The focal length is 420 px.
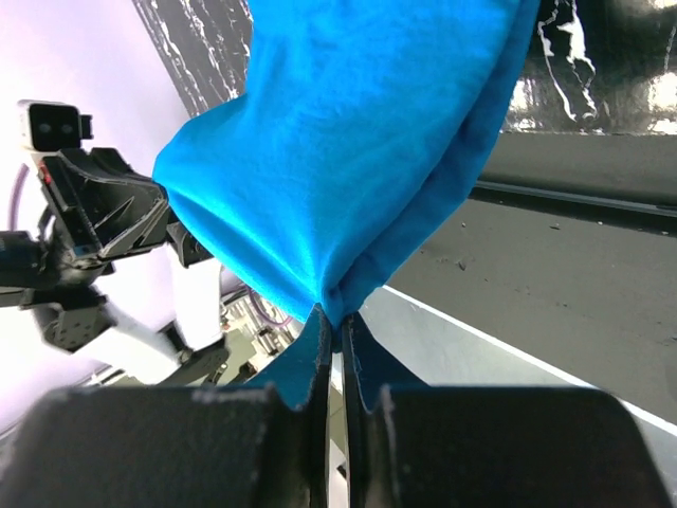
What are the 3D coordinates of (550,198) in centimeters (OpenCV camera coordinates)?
(11.2, -3.2, 22.2)

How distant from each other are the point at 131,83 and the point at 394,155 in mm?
696

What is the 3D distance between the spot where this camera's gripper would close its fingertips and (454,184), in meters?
0.067

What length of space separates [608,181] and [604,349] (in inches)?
4.10

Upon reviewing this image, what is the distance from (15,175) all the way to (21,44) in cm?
19.2

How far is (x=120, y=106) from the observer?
2.266 ft

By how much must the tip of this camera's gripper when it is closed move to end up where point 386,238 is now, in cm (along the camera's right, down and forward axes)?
(1.9, -2.7, 1.1)

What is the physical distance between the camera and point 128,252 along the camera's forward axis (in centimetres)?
35.9

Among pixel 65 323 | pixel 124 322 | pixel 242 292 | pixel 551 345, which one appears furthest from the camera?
pixel 242 292

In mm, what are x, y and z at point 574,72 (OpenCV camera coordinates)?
(98, -78, 172)

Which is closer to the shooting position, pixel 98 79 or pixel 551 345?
pixel 551 345

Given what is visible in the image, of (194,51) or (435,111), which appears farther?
(194,51)

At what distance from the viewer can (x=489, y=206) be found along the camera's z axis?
25.3cm

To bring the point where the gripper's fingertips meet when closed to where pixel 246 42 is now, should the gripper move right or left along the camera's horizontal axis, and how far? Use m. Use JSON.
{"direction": "left", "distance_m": 0.090}

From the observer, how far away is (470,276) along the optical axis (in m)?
0.303

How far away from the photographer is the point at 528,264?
0.251m

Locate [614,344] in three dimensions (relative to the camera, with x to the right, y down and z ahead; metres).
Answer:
(0.152, 0.048, 0.229)

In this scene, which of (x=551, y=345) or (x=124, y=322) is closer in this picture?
(x=551, y=345)

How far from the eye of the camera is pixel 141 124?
0.715 meters

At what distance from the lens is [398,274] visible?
394 mm

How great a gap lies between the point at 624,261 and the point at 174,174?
25.8cm

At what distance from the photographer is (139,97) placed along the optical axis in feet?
2.300

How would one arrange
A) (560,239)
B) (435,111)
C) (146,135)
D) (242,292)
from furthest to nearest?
(242,292), (146,135), (560,239), (435,111)

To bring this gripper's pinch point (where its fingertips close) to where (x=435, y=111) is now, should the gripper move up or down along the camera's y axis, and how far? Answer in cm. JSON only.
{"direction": "up", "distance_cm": 7.6}

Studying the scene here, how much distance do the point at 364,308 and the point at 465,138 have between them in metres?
0.377

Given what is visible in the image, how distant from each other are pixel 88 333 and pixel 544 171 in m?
0.470

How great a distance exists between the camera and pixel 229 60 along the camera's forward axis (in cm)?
45.1
